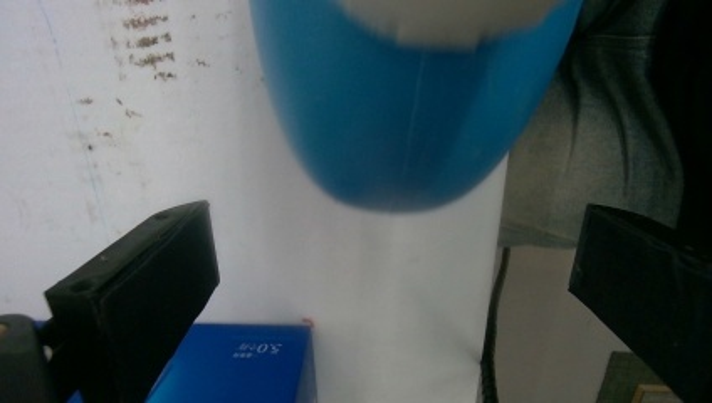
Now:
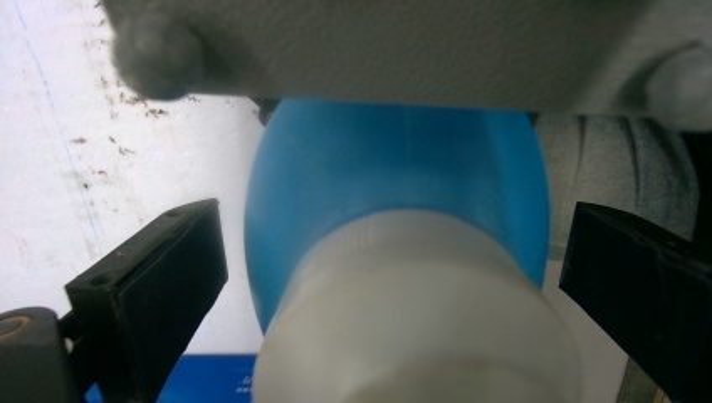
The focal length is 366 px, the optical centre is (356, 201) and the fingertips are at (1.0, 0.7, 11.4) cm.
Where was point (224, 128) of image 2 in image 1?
[231, 94]
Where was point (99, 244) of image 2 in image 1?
[101, 207]
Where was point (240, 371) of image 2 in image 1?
[237, 339]
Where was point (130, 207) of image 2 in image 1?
[133, 171]
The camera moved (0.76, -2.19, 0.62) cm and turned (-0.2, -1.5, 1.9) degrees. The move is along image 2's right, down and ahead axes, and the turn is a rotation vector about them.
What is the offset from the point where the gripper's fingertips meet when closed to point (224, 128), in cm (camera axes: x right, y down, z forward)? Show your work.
Match in image 1: (231, 94)
Lens distortion: small
Corrected for the turn = (231, 94) rotated by (0.2, 1.5, -1.9) degrees = (238, 98)
Shift in y = 98 - 128 = -30 px
Pixels from centre = 98 - 201 = -103 px
Depth = (focal length * move down - pixels from centre * move ahead) / shift = (366 * (-2.19) - (-103) * 0.62) / (-30) = (-801.54 - (-63.86)) / (-30) = -737.68 / (-30) = 24.6 cm
Right of the camera = (x - centre x) * depth / focal length = (224 - 356) * 24.6 / 366 = -8.9 cm
Down from the camera = (y - centre y) * depth / focal length = (128 - 201) * 24.6 / 366 = -4.9 cm
From the fingertips = (right, down, depth) - fingertips = (-8.9, -4.9, 24.6) - (1.0, 0.7, 11.4) = (-9.9, -5.6, 13.2) cm
Between the fingers? no
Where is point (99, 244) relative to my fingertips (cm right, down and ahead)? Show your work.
Match in image 1: (101, 207)
Lens distortion: small
Corrected for the turn = (101, 207) rotated by (0.2, 1.5, -1.9) degrees = (115, 214)
Shift in y = 214 - 244 = -30 px
Pixels from centre = 214 - 201 = 13 px
Depth = (focal length * move down - pixels from centre * move ahead) / shift = (366 * (-2.19) - 13 * 0.62) / (-30) = (-801.54 - 8.06) / (-30) = -809.6 / (-30) = 27.0 cm
Right of the camera = (x - centre x) * depth / focal length = (99 - 356) * 27.0 / 366 = -19.0 cm
Down from the camera = (y - centre y) * depth / focal length = (244 - 201) * 27.0 / 366 = 3.2 cm
From the fingertips = (right, down, depth) - fingertips = (-19.0, 3.2, 27.0) - (1.0, 0.7, 11.4) = (-20.0, 2.5, 15.6) cm
Between the fingers? no
